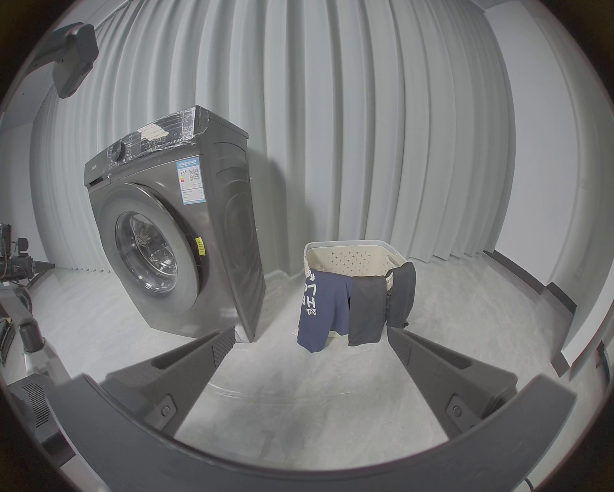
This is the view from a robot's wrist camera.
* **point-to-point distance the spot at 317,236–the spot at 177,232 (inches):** 31.0
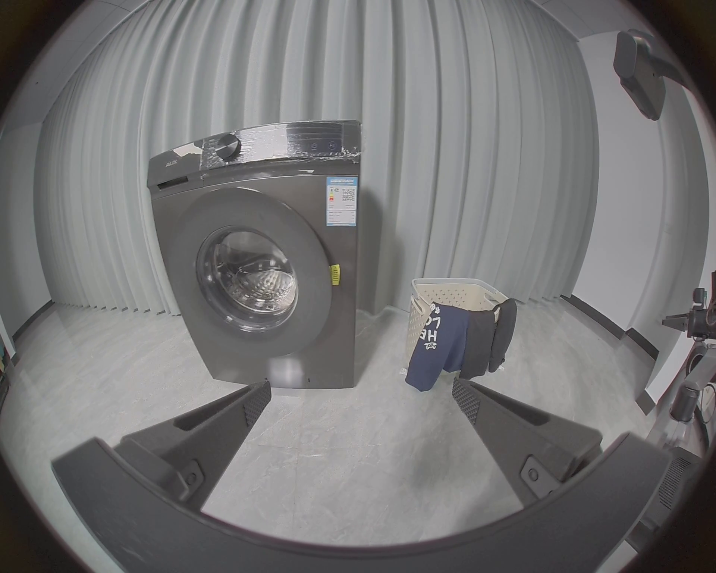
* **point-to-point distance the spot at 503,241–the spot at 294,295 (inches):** 49.3
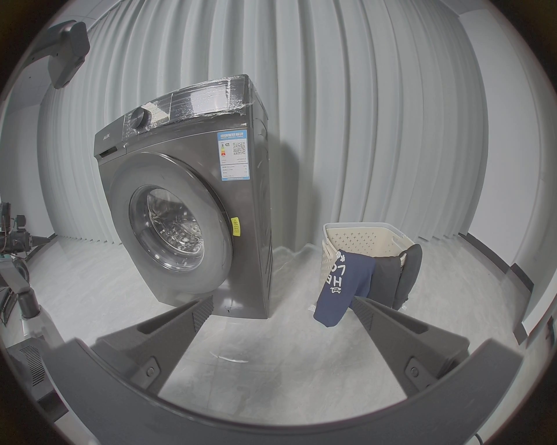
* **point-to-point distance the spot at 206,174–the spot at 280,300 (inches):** 25.7
